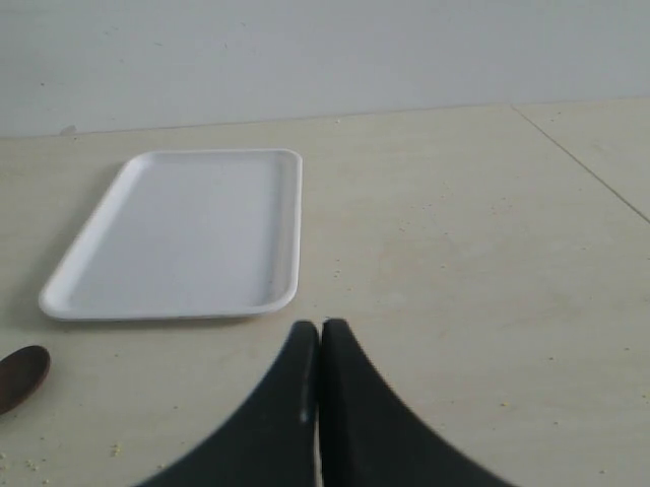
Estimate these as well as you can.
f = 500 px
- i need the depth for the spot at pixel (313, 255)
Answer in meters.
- 0.432 meters.
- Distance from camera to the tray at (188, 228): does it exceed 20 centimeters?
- Yes.
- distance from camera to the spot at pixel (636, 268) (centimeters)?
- 40.9 centimeters.
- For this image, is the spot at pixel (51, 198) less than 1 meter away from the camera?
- Yes.
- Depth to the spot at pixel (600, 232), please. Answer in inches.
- 17.7 inches.
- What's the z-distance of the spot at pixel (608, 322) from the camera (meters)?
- 0.362 meters.
